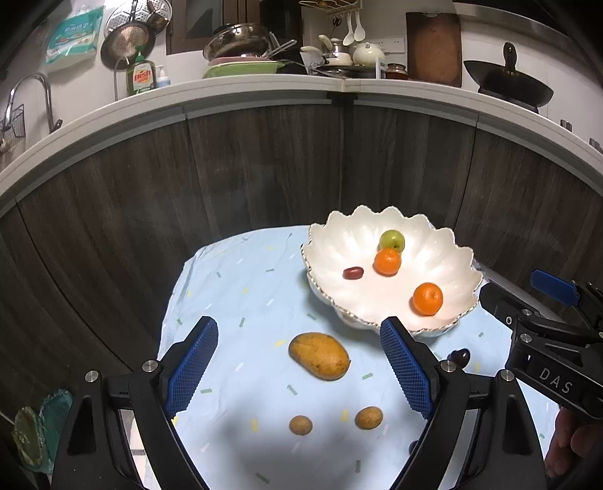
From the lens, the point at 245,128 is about 17.2 in away.
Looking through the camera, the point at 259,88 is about 15.1 in away.
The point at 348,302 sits 12.7 in from the camera.
